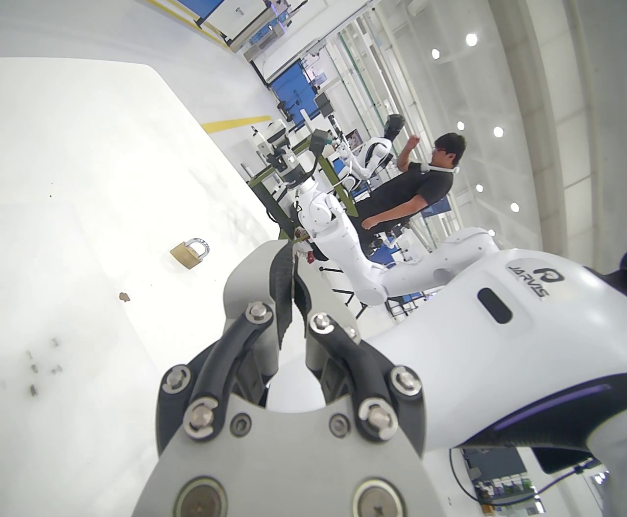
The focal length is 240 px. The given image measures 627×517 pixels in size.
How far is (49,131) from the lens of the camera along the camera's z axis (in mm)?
292

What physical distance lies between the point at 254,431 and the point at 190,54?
3840 mm

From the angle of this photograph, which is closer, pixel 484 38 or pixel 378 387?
pixel 378 387

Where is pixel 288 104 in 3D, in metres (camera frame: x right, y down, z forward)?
(-0.173, -3.548, 5.186)

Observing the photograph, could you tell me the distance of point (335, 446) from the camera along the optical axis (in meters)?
0.05

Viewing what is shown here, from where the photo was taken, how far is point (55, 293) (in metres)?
0.23

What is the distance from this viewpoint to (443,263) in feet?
1.77

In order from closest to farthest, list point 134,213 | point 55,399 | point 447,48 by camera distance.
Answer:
point 55,399 → point 134,213 → point 447,48

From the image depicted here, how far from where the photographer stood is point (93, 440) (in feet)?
0.67

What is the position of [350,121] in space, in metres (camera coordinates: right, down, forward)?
(1.260, -3.254, 5.368)

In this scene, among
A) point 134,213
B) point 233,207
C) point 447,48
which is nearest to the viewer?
point 134,213

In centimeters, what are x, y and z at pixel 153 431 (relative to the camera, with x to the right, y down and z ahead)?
(-16.2, 19.3, 25.3)

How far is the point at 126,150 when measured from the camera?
40.3cm

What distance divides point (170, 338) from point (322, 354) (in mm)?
317

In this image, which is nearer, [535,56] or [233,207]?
[233,207]

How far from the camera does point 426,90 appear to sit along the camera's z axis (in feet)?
15.08

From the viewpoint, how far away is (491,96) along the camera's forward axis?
3622 millimetres

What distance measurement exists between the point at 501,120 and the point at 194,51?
487.4 centimetres

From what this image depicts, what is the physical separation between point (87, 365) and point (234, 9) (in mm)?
5448

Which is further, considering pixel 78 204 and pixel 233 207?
pixel 233 207

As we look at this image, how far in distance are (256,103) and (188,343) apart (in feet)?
16.35

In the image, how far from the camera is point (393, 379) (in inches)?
2.79

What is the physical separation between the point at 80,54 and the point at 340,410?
2159 millimetres
